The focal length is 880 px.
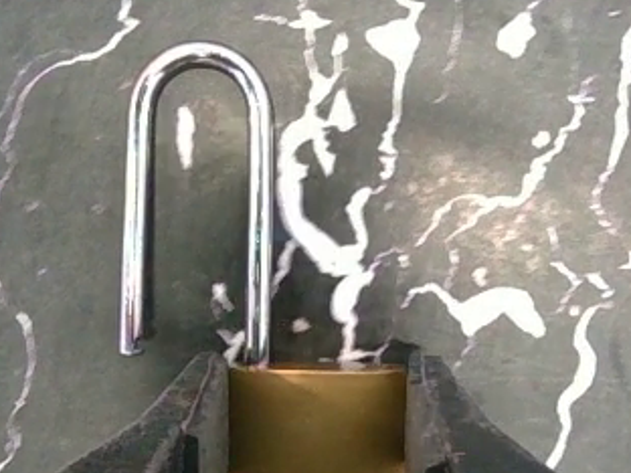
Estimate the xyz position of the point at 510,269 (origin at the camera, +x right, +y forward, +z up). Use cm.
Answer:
(3.5, 15.3, -0.6)

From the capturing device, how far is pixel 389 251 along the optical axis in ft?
0.503

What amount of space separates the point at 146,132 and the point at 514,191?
0.211 feet

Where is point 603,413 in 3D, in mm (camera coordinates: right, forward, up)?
(52, 155, -32)

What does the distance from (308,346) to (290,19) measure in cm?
5.6

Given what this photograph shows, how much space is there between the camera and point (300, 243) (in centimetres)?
15.3

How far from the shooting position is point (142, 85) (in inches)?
5.98

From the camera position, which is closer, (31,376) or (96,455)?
(96,455)

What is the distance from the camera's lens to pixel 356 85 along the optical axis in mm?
152

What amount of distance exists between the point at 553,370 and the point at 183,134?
77 millimetres

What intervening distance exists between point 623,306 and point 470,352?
0.029 metres

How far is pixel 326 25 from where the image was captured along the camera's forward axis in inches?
5.96

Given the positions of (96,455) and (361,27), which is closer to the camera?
(96,455)

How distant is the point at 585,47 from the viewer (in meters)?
0.151

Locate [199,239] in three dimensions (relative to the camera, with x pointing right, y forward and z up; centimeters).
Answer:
(-2.0, 15.3, -0.1)

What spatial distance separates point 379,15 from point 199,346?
6.5 cm

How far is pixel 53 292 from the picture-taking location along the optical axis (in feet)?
0.504

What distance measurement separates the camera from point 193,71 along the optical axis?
0.152 metres

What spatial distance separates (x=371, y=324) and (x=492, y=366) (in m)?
0.023

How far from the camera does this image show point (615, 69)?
151 millimetres
